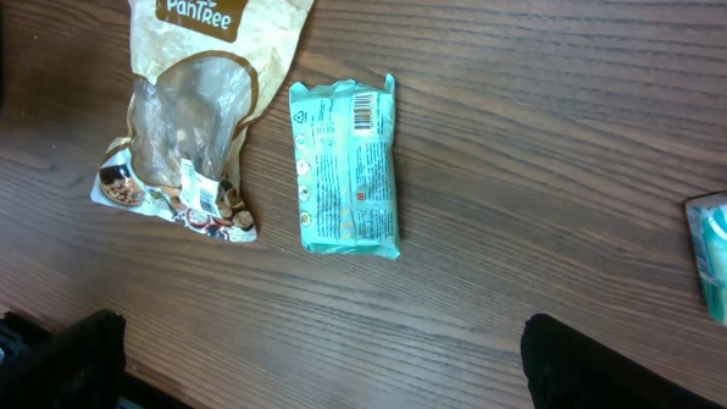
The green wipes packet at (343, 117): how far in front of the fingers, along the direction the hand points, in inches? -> 7.7 inches
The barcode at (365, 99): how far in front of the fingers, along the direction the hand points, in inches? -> 7.7 inches
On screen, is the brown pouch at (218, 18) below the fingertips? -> no
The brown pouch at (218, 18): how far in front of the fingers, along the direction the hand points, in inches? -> 9.4 inches
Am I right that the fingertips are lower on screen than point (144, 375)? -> no
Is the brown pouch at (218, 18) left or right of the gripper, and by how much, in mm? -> left: 84 millimeters
